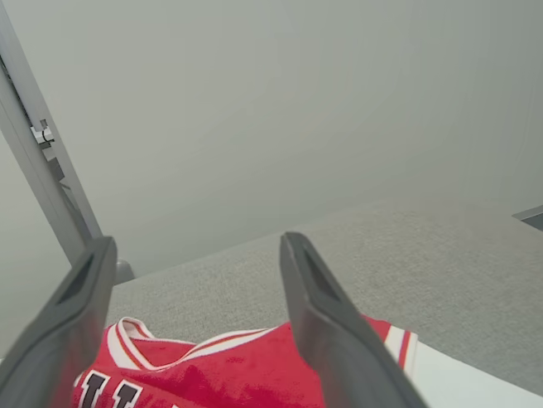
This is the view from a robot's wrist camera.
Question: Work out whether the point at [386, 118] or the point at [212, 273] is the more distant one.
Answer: The point at [386, 118]

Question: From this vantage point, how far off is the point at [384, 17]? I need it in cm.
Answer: 61.1 centimeters

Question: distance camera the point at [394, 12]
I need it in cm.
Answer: 61.2 centimeters

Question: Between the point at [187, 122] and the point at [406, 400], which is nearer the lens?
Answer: The point at [406, 400]

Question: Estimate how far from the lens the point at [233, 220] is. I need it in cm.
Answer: 68.8 centimeters

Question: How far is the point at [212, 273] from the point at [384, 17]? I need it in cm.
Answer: 45.9 centimeters

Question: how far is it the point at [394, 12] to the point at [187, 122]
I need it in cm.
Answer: 33.8 centimeters

